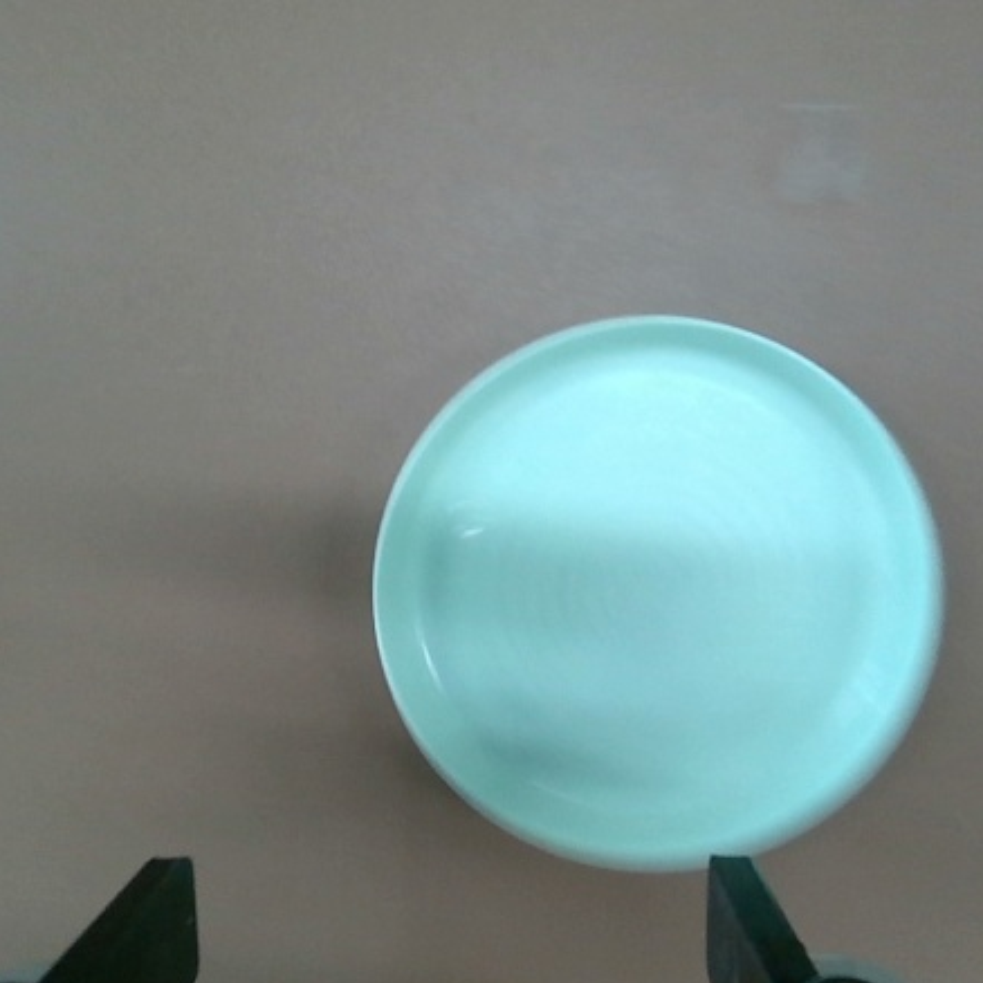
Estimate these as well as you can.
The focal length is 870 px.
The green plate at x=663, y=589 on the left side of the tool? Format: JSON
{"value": false}
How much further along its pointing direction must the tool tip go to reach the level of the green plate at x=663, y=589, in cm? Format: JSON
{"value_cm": 13.8}
